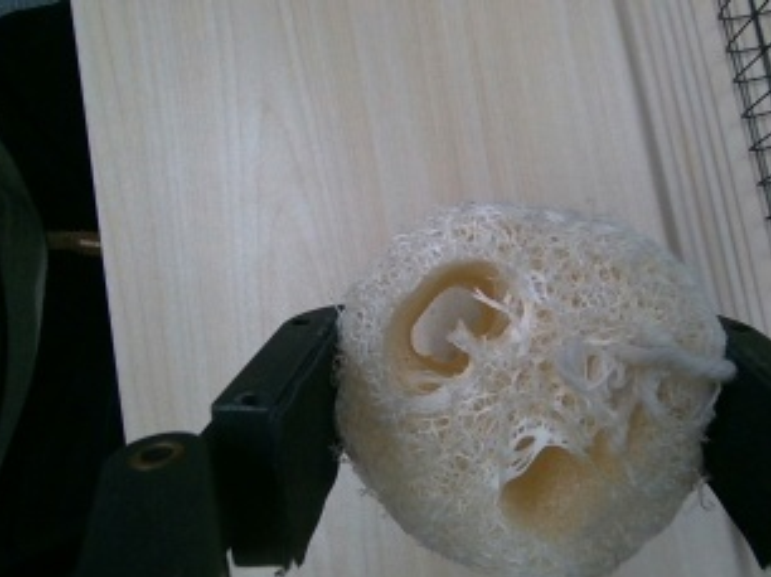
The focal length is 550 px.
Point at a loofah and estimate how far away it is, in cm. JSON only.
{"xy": [535, 369], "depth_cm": 6.9}
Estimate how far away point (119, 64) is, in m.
0.21
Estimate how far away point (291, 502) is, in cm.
6.9
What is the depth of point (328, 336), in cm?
8.4
